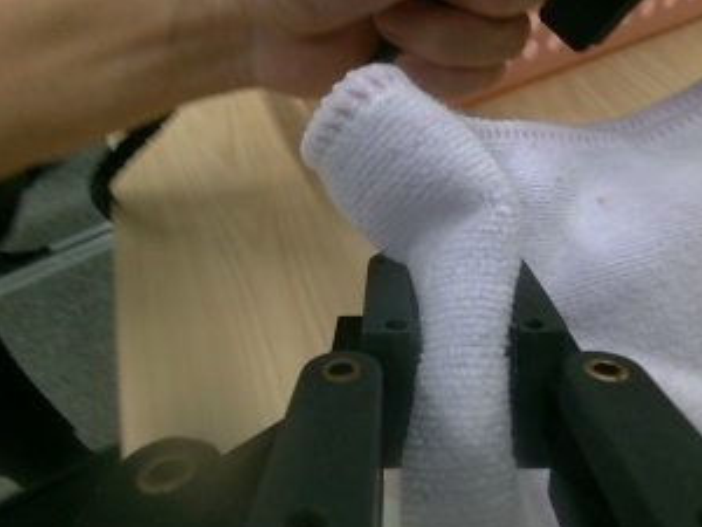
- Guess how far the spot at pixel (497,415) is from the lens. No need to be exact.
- 77 mm
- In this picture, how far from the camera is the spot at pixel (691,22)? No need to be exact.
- 285 mm
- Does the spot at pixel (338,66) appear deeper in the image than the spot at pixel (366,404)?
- Yes
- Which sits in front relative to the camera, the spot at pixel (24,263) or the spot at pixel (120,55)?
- The spot at pixel (120,55)
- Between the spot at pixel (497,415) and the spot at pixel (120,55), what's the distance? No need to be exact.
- 184 mm
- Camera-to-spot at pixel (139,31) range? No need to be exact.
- 186 mm
